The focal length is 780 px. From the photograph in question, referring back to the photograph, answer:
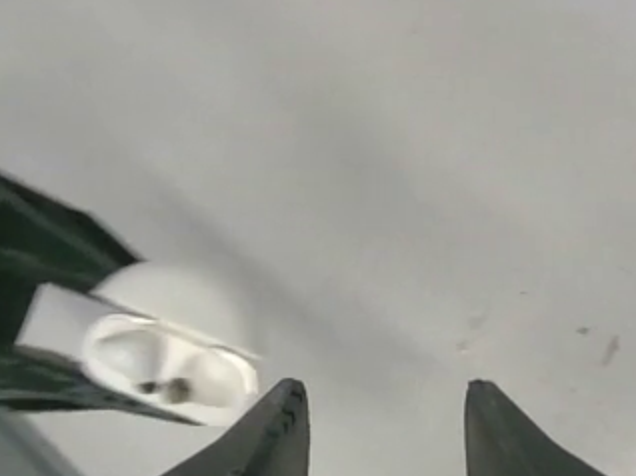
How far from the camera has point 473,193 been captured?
1.319 feet

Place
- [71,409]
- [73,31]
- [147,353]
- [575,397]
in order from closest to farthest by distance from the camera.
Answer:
[147,353] < [71,409] < [575,397] < [73,31]

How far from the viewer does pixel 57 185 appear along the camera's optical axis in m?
0.476

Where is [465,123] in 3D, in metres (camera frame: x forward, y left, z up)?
(0.411, -0.078, 0.060)

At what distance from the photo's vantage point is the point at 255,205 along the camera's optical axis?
1.433 feet

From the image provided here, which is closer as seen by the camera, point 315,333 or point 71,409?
point 71,409

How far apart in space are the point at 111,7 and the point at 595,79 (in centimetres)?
28.6

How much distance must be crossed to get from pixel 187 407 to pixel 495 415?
11.5 cm

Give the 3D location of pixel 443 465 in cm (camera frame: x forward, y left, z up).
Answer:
(37.9, -6.3, -11.4)

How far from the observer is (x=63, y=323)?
456mm

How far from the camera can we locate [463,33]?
421 millimetres

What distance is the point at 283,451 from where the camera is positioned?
0.354 feet

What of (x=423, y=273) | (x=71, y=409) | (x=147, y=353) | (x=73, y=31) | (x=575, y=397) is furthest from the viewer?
(x=73, y=31)

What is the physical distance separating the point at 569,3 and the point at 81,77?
0.931ft

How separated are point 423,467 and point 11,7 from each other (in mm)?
374

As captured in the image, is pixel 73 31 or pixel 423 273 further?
pixel 73 31

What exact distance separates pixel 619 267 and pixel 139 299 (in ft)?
0.841

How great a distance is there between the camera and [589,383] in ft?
1.202

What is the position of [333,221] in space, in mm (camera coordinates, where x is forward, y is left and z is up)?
(421, -9, 9)

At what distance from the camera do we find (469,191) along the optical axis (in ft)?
1.322

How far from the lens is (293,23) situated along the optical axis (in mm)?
452

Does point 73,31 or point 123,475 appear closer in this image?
point 123,475

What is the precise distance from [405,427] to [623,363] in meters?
0.113
